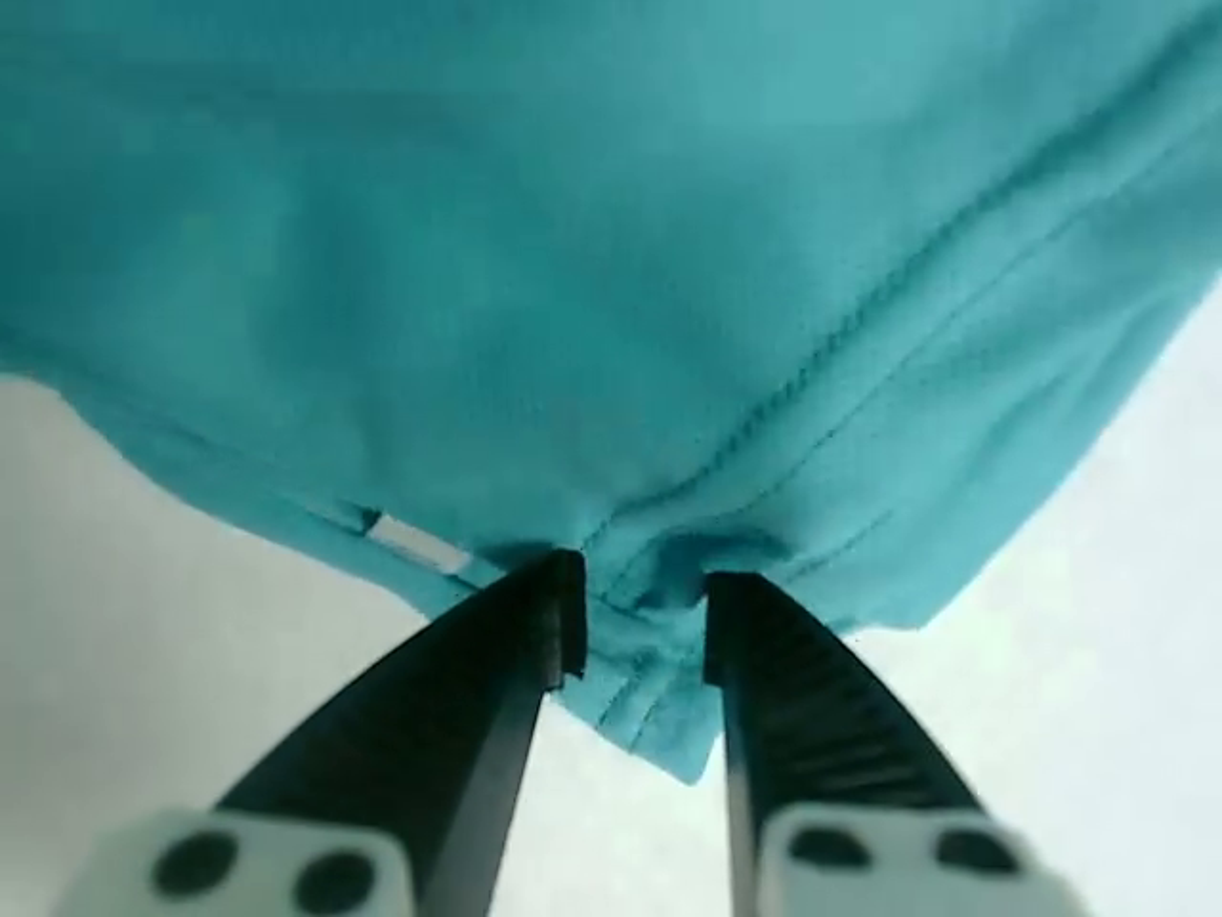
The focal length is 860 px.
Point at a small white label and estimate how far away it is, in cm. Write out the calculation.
Location: (392, 533)
Opposite edges: (374, 524), (464, 566)
Span in the image = √((464 − 374)² + (566 − 524)²) = 99 px
True span ≈ 1.6 cm
Distance = focal length × true span / span in the image = 860 × 1.6 / 99 = 13.9 cm
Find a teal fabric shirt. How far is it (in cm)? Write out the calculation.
Location: (669, 287)
Opposite edges: (58, 389), (1129, 389)
Span in the image = 1129 − 58 = 1071 px
True span ≈ 15.9 cm
Distance = focal length × true span / span in the image = 860 × 15.9 / 1071 = 12.8 cm
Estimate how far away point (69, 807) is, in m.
0.153
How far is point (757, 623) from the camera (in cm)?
11.5
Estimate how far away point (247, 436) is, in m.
0.129
